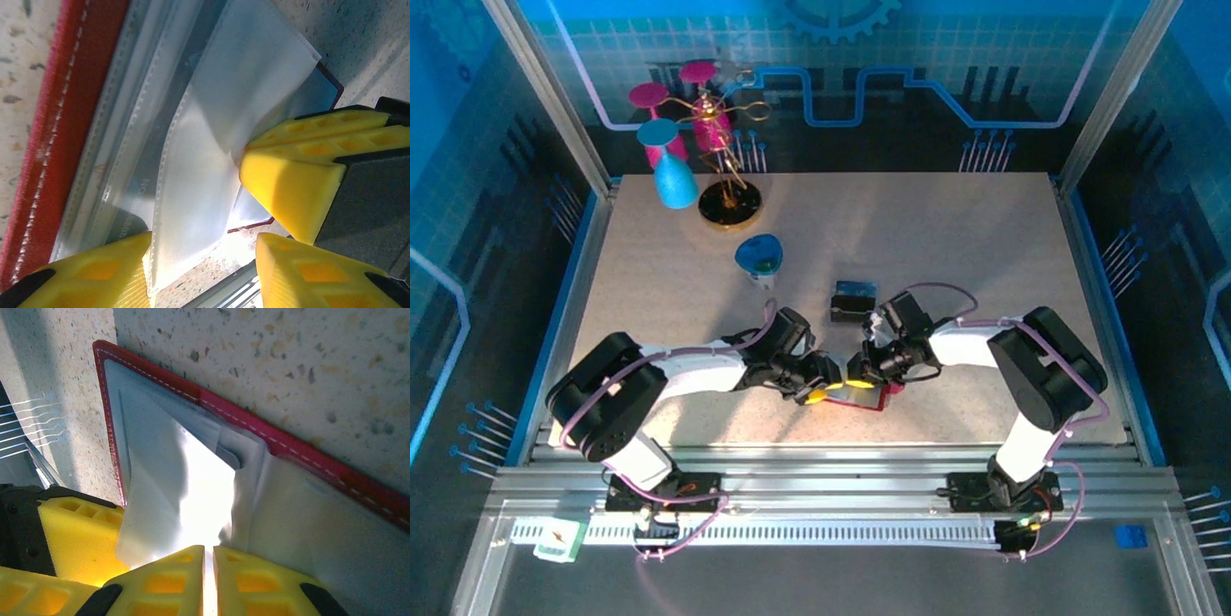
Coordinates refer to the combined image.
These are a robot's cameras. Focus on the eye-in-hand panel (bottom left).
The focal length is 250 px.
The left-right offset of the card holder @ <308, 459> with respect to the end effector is 2 cm right.
